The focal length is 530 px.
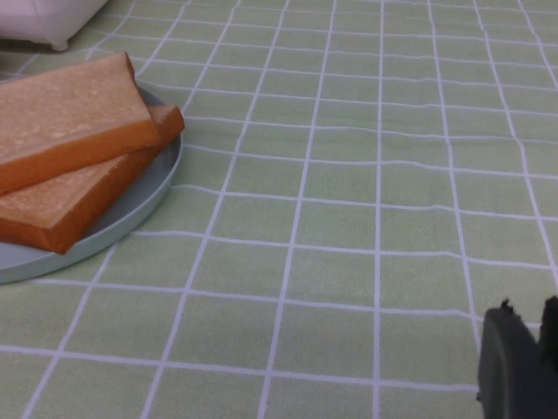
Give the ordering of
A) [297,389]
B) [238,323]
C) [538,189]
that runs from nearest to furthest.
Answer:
[297,389] → [238,323] → [538,189]

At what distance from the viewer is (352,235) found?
292mm

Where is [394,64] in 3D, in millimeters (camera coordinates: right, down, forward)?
(96, -120, 434)

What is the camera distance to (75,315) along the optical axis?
26.1cm

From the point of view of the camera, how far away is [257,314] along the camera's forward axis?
25.6 cm

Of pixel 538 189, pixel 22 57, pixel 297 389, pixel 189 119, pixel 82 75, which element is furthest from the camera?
pixel 22 57

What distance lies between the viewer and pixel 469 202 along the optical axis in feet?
1.01

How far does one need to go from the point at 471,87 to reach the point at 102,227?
0.29 m

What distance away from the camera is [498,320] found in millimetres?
98

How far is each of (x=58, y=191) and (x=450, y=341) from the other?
0.20 metres

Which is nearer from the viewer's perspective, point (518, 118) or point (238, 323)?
point (238, 323)

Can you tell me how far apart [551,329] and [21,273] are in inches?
9.83

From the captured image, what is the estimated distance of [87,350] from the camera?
0.806 feet

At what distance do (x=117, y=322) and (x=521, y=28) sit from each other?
17.08 inches

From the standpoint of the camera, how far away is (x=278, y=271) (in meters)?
0.28

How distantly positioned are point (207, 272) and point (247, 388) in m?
0.07

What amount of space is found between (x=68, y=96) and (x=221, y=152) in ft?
0.31

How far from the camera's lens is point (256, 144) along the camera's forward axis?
1.181 ft

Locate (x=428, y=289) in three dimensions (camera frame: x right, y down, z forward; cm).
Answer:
(7.5, 4.1, 26.1)

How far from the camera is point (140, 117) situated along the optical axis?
0.29 m

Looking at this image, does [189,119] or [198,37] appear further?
[198,37]

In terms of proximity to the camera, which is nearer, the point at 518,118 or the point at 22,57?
the point at 518,118

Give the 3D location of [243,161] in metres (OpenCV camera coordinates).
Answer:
(-0.023, -0.031, 0.346)
